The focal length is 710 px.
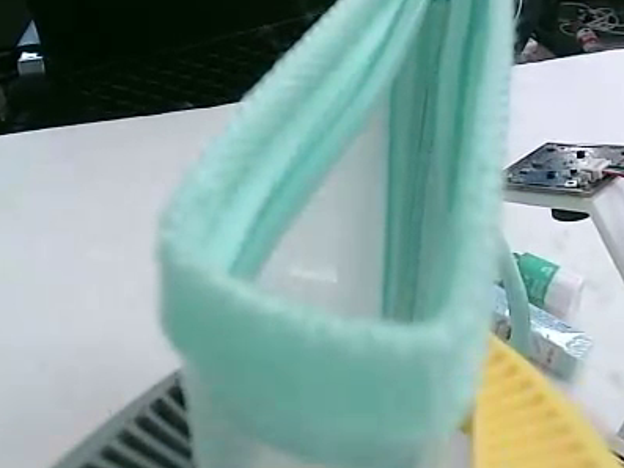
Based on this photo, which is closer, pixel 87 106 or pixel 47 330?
pixel 47 330

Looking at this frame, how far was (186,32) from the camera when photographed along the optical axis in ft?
2.743

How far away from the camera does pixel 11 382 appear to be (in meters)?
0.322

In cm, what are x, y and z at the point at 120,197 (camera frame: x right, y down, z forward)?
(-11.4, -2.2, 42.0)

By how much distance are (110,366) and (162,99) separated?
609 millimetres

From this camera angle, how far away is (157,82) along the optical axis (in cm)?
86.9

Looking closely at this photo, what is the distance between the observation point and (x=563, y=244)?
411 millimetres

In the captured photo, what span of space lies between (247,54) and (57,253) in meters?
0.537

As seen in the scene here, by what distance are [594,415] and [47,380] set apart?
0.806 feet

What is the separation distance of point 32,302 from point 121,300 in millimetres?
46

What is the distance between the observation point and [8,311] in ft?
1.165

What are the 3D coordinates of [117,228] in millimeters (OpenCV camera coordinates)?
(-110, -3, 399)

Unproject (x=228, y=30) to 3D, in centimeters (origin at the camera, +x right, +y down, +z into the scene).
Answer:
(-10.0, -24.5, 84.6)

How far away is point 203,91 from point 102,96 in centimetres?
12.5

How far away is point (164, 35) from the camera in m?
0.834

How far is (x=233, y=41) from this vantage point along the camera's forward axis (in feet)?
2.798

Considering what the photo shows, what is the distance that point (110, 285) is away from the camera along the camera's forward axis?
365 millimetres

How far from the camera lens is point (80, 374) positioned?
0.322 m

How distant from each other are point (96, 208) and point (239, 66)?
0.498 m
